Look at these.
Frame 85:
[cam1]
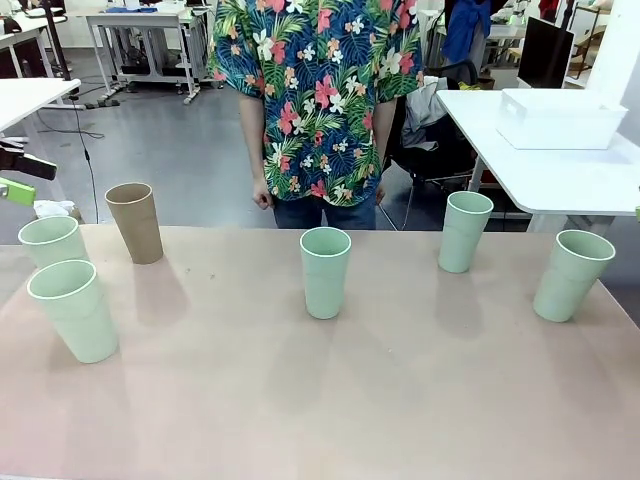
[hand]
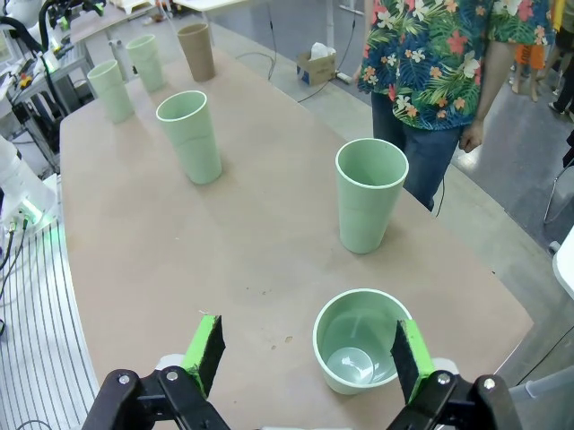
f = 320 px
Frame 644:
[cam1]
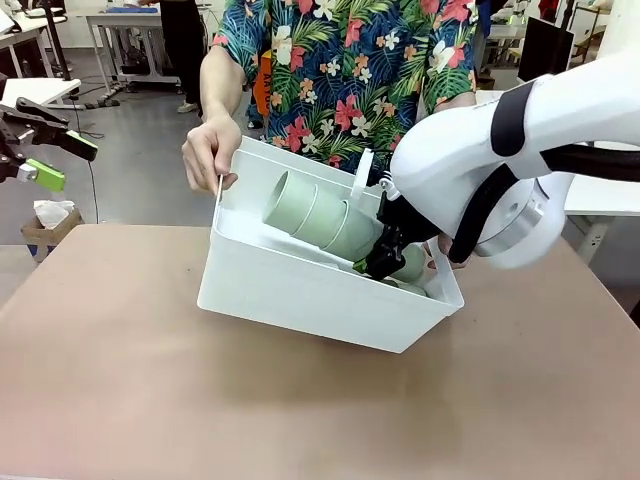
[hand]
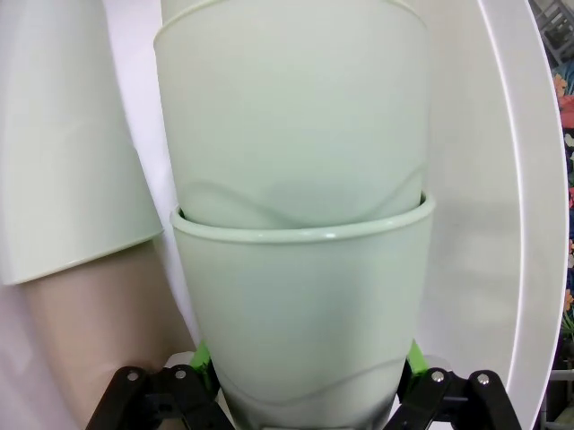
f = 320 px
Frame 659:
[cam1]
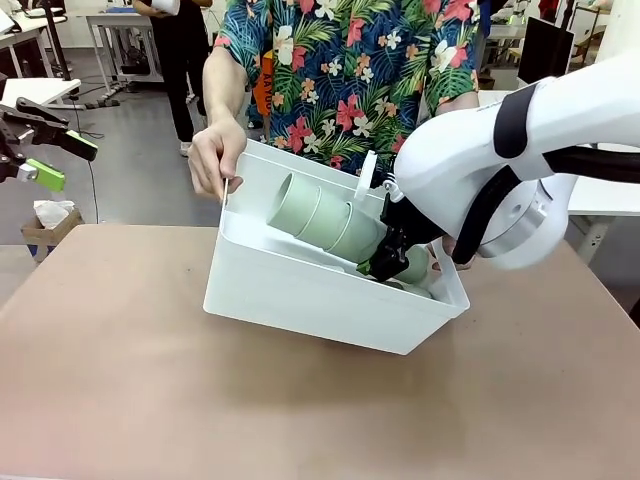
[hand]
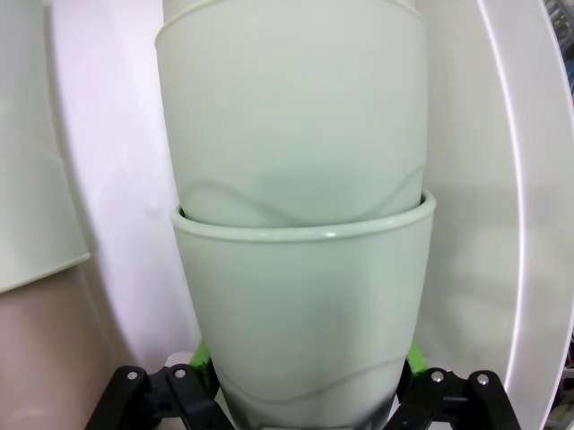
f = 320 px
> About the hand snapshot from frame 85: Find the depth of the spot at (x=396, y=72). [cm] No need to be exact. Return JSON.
{"answer_cm": 71}
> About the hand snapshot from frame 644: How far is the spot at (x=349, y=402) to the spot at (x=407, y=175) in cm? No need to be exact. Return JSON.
{"answer_cm": 6}
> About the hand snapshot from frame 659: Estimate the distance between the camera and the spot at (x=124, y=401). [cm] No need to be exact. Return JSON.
{"answer_cm": 8}
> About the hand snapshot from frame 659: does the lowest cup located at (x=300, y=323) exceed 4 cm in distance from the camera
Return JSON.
{"answer": true}
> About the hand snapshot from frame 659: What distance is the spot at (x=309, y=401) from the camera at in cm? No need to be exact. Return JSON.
{"answer_cm": 8}
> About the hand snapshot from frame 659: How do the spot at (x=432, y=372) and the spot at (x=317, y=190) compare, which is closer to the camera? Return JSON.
{"answer": "spot at (x=317, y=190)"}
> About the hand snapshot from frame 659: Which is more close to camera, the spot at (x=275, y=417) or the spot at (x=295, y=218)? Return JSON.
{"answer": "spot at (x=295, y=218)"}
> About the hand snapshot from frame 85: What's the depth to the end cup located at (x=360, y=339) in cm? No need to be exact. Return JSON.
{"answer_cm": 37}
